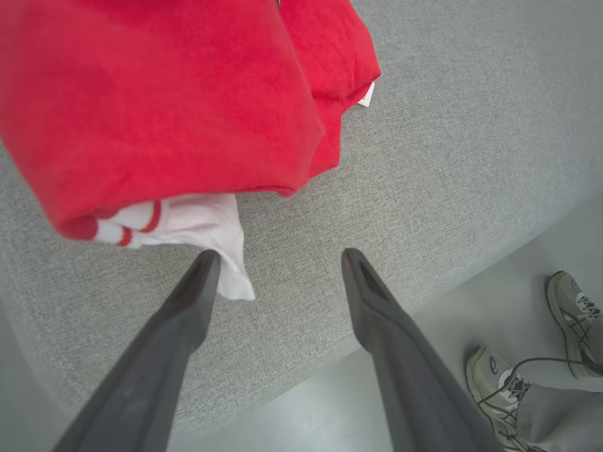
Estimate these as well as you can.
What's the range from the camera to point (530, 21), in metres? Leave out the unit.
0.30
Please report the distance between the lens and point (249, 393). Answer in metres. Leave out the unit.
0.16
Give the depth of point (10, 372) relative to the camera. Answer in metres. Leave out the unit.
0.40
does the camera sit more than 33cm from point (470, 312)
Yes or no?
Yes.
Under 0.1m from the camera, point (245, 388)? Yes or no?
No.
